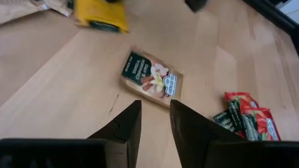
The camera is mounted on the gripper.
### Depth estimate for the pale sachet at 151,80, please.
a. 19.1 cm
b. 10.9 cm
a

### The yellow sachet at 99,10, left or right of the fingertips, and how much?
a. 6.2 cm to the left
b. 6.2 cm to the right
a

### What's the remaining forward stroke to the yellow sachet at 99,10?
a. 3.7 cm
b. 12.0 cm
c. 2.1 cm
d. 6.7 cm
b

### Going by the picture from the wrist, should the gripper shift up or shift down to point at the yellow sachet at 99,10?
a. up
b. down
a

